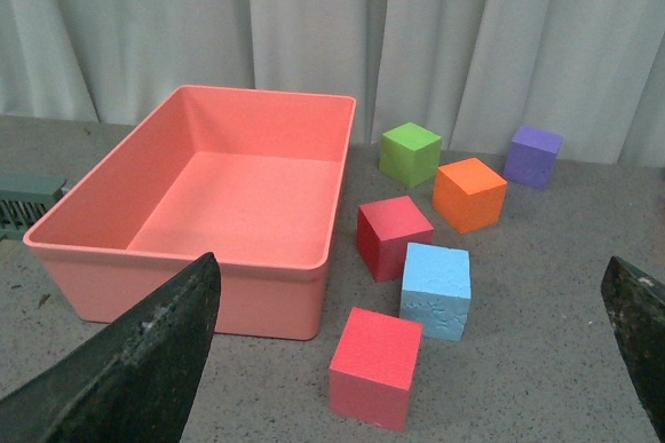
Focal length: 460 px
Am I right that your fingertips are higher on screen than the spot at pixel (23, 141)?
no
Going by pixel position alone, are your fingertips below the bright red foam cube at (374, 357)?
no
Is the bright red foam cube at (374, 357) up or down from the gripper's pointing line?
down
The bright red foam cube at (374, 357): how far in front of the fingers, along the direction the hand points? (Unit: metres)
about 0.149m
